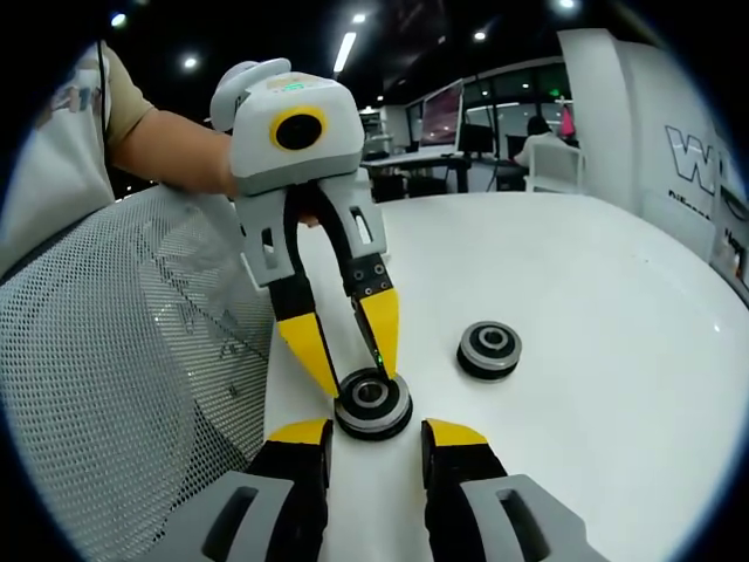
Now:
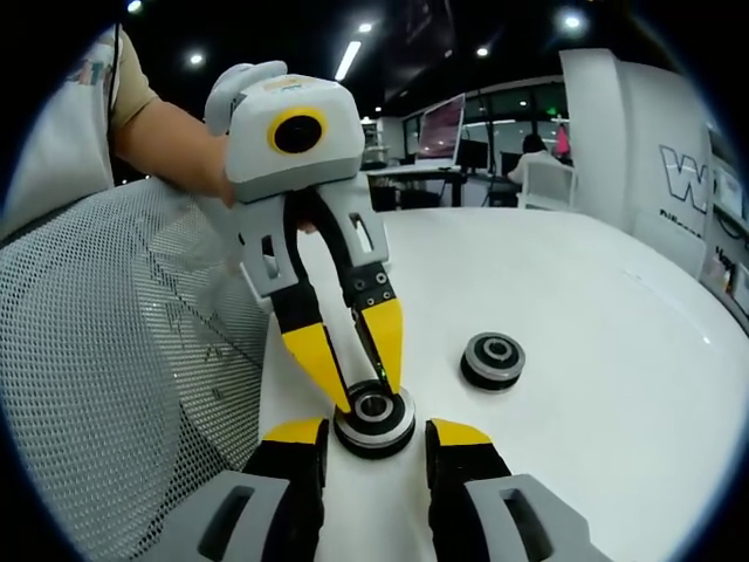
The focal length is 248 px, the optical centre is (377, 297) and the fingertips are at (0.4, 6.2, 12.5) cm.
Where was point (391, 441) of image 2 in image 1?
[387, 425]
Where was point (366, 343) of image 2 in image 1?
[365, 331]
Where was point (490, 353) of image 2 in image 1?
[486, 342]
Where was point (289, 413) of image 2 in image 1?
[292, 404]
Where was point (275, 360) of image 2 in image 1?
[278, 352]
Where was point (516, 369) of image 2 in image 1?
[513, 358]
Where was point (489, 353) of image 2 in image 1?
[485, 342]
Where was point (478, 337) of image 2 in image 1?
[474, 327]
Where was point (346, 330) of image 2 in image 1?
[346, 319]
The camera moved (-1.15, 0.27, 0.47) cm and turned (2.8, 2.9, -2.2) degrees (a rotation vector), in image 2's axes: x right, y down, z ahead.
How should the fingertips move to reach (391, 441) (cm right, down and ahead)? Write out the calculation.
Same point in image 1: (387, 425)
Lens distortion: too large to triangulate
Depth ≈ 10.4 cm
Right of the camera ≈ 0.7 cm
Down from the camera ≈ 6.9 cm
Offset = (right, down, depth) − fingertips = (0.7, 6.9, 10.4) − (0.4, 6.2, 12.5) = (0.3, 0.7, -2.1) cm
Would the fingertips close on that exact spot? yes
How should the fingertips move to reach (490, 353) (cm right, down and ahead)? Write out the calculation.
Same point in image 1: (486, 342)
Lens distortion: too large to triangulate
Depth ≈ 14.2 cm
Right of the camera ≈ 7.1 cm
Down from the camera ≈ 3.5 cm
Offset = (right, down, depth) − fingertips = (7.1, 3.5, 14.2) − (0.4, 6.2, 12.5) = (6.7, -2.7, 1.7) cm
Would the fingertips close on that exact spot? no
